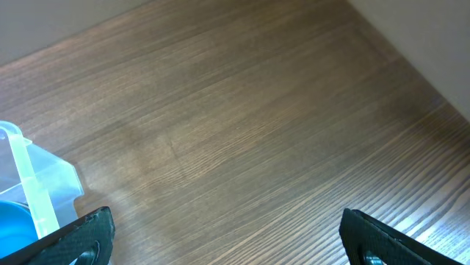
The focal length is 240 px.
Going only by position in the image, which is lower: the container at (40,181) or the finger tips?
The finger tips
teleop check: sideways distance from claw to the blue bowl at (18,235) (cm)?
Left 29.5 cm
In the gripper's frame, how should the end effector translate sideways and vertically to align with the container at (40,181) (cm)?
Left 22.1 cm / down 9.3 cm
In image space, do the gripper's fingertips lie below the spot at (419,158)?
Yep
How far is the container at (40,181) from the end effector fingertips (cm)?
28.2 cm
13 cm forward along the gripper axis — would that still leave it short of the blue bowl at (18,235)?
Yep
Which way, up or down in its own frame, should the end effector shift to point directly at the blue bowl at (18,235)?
Down
